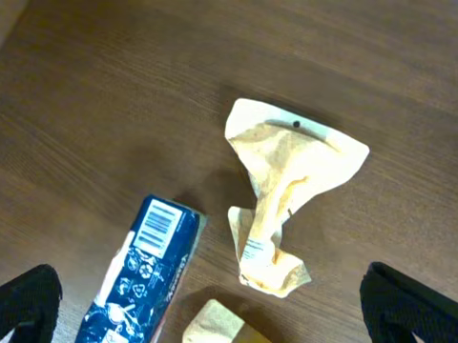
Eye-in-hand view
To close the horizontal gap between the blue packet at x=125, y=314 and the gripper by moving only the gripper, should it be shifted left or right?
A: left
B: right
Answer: A
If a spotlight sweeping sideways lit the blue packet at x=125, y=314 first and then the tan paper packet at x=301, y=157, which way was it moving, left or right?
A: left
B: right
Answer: B
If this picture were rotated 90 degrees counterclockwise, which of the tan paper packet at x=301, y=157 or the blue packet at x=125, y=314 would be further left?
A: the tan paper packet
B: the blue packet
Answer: A
